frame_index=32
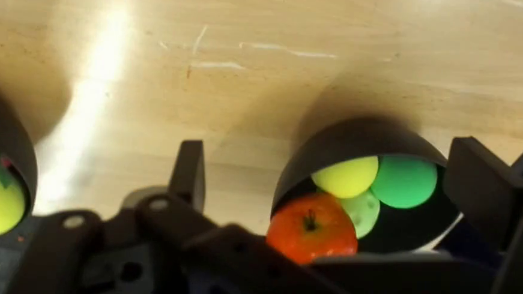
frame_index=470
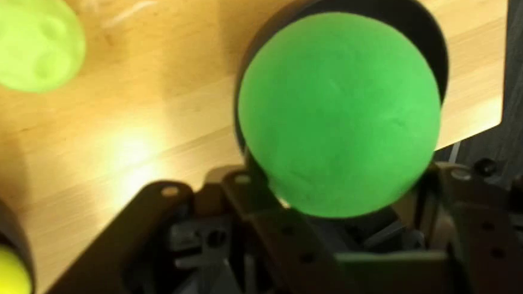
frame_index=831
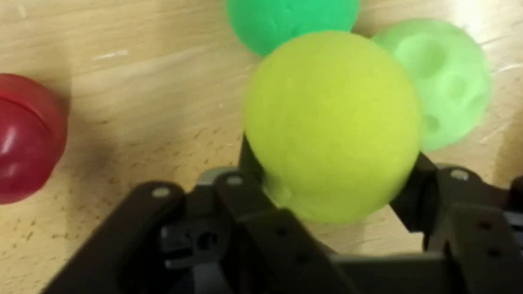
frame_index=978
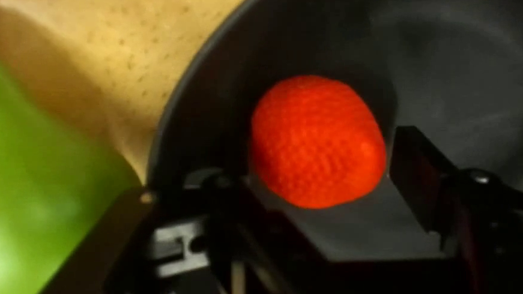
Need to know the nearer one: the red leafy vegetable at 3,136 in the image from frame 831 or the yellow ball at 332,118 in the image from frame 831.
the yellow ball
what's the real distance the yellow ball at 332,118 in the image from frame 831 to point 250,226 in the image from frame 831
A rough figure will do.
roughly 2 inches
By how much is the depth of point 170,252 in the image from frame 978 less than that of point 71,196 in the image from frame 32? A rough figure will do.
14 inches
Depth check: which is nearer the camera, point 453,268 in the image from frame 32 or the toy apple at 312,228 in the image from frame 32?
point 453,268 in the image from frame 32
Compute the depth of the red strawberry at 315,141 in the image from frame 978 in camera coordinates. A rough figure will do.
roughly 5 inches
